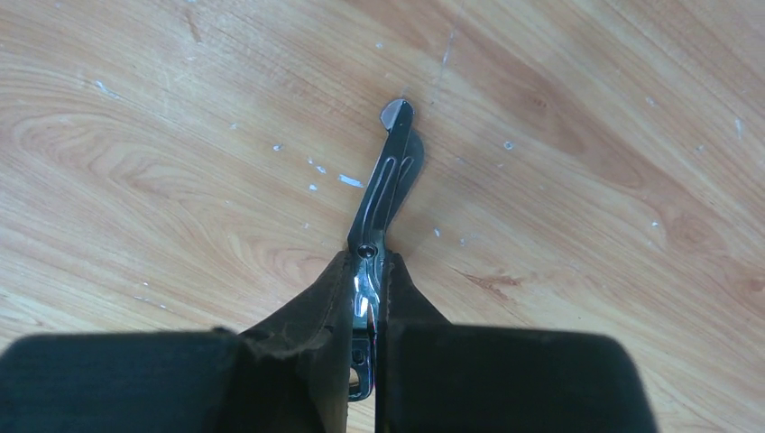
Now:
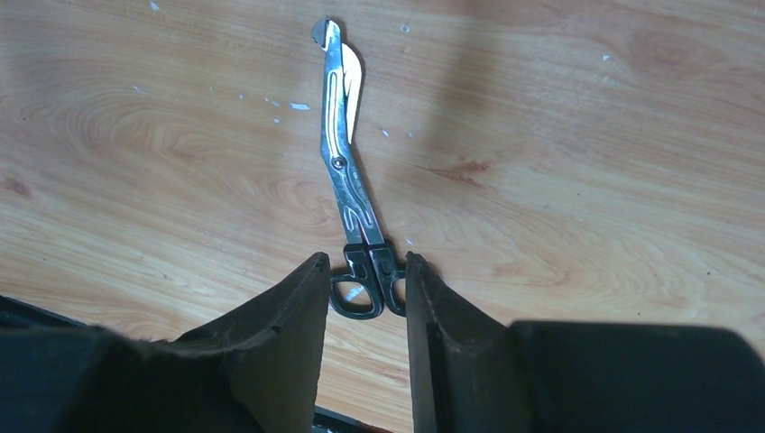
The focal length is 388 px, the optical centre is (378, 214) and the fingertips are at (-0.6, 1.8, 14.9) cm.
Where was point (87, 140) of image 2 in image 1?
out of view
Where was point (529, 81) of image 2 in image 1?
[591, 225]
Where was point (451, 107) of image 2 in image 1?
[514, 228]
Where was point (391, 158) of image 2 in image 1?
[431, 256]
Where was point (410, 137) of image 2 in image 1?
[460, 243]
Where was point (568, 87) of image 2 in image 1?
[617, 237]
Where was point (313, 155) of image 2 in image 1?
[342, 234]
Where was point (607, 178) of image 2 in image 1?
[606, 309]
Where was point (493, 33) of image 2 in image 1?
[583, 178]
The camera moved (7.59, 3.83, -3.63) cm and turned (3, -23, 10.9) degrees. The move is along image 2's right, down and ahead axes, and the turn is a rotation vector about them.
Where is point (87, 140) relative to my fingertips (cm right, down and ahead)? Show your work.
Match in image 1: out of view, so can't triangulate
Estimated depth ≈ 20.1 cm
Right of the camera ≈ -15.3 cm
Down from the camera ≈ -3.9 cm
From the fingertips = (right, down, depth) - fingertips = (-15.3, -3.9, 20.1) - (-0.6, 1.8, 14.9) = (-14.7, -5.7, 5.2) cm
Would closing now pinch that exact spot? no
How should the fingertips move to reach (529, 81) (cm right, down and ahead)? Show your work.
Match in image 1: (591, 225)
Lens distortion: small
Without the rotation = (591, 225) rotated by (-3, 23, -10.9) degrees = (869, 178)
Parallax in x = 869 - 529 = 340 px
Pixels from centre = 869 - 378 = 491 px
Depth = (focal length * move right - pixels from centre * move ahead) / parallax = (388 * 7.59 - 491 * (-3.63)) / 340 = (2944.92 - (-1782.33)) / 340 = 4727.25 / 340 = 13.9 cm
Right of the camera = (x - centre x) * depth / focal length = (529 - 378) * 13.9 / 388 = 5.4 cm
Down from the camera = (y - centre y) * depth / focal length = (81 - 214) * 13.9 / 388 = -4.8 cm
From the fingertips = (right, down, depth) - fingertips = (5.4, -4.8, 13.9) - (-0.6, 1.8, 14.9) = (6.0, -6.6, -1.0) cm
Would closing now pinch that exact spot? no
